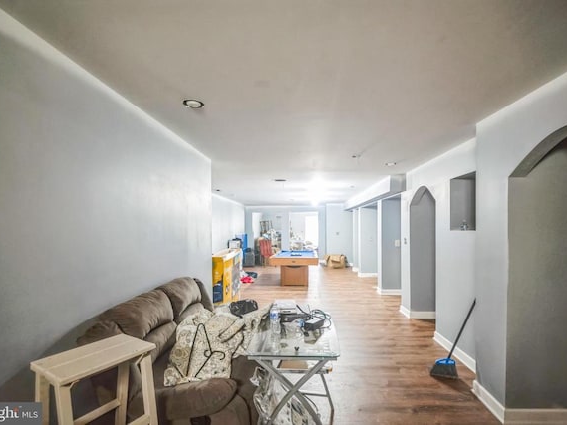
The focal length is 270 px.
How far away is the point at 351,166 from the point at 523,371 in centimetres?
289

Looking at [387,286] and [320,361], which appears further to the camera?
[387,286]

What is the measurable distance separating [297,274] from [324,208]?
16.2 feet

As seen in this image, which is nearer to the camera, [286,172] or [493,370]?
[493,370]

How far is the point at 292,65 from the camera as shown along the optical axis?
1.46 metres

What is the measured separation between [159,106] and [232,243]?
7.67 meters

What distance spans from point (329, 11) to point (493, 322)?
8.08 feet

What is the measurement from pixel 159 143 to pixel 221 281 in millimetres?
2591

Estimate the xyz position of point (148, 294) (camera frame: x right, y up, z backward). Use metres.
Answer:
(-1.00, -0.61, -2.06)

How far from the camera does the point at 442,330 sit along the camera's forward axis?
3.43m

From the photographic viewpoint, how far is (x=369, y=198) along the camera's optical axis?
245 inches

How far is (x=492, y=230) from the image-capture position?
2.12m

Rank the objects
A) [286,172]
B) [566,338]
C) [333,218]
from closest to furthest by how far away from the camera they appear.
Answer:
[566,338] → [286,172] → [333,218]

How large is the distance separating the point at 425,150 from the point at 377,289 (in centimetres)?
400

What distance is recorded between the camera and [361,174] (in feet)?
15.3

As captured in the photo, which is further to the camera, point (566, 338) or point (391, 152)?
point (391, 152)

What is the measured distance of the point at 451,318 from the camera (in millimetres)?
3244

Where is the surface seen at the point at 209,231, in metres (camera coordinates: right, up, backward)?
(-1.00, -0.26, -3.76)

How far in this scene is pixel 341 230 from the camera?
10.4 meters

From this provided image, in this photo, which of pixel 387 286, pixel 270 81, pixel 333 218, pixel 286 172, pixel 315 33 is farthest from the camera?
pixel 333 218

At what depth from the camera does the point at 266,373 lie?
6.39 feet

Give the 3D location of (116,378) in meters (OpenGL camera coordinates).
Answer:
(-0.83, -0.83, -1.38)

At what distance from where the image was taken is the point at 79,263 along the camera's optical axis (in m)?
1.52
